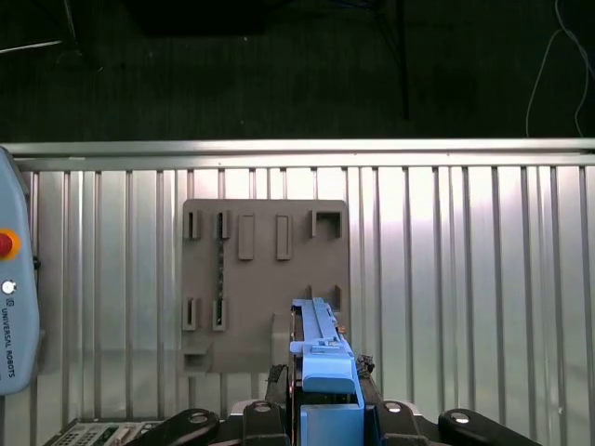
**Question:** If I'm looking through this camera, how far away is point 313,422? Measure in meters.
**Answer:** 0.116 m from the camera.

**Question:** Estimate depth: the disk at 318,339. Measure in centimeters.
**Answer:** 16.0 cm or so.

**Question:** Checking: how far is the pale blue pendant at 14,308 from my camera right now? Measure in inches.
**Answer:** The camera is 16.5 in from the pale blue pendant at 14,308.

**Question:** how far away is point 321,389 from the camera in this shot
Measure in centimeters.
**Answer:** 12.2 cm.

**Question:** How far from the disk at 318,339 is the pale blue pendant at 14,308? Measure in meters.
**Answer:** Straight line: 0.428 m.

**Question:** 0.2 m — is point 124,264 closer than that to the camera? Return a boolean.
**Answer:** False

